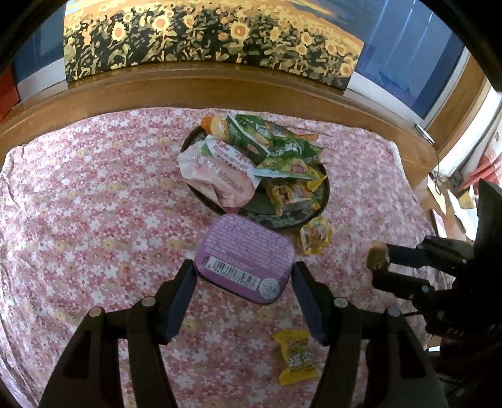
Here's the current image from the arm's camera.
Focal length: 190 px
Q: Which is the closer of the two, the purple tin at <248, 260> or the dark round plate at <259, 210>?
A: the purple tin
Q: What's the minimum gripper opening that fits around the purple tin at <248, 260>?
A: 5.7 cm
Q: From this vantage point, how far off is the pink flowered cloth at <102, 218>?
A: 15.0 cm
